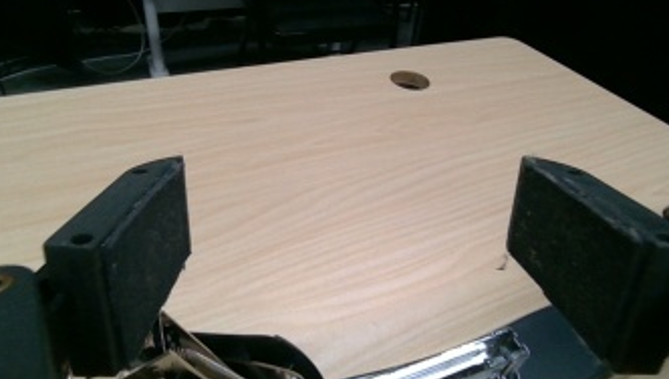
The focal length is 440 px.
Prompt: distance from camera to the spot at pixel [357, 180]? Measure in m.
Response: 0.387 meters.

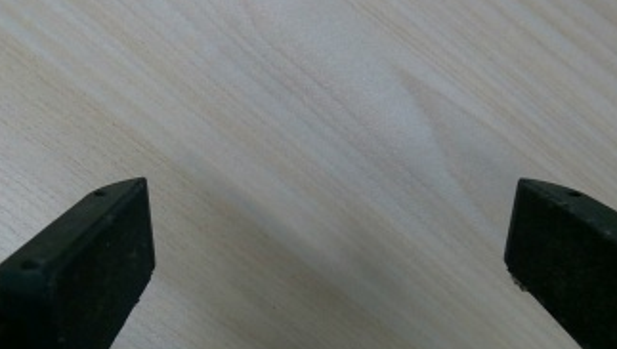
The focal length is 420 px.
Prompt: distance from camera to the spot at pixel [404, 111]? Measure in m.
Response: 0.140 meters.

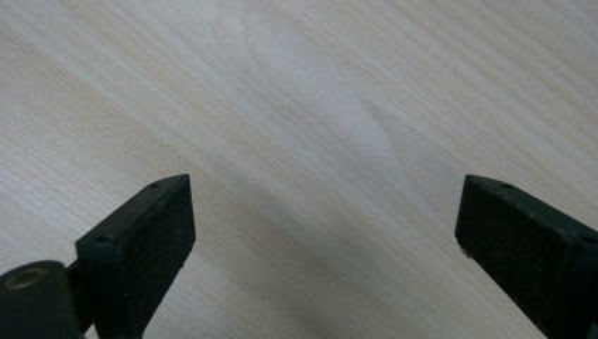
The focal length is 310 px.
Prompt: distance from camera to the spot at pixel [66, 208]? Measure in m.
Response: 0.122 meters.

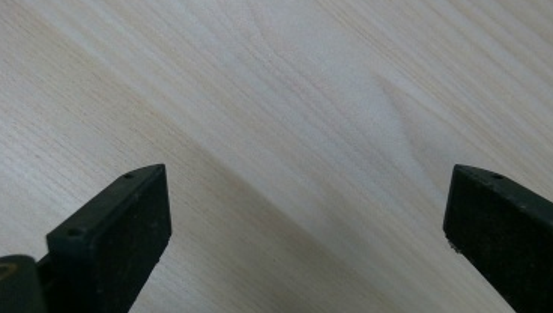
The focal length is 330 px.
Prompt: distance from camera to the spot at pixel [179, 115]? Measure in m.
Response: 0.129 meters.

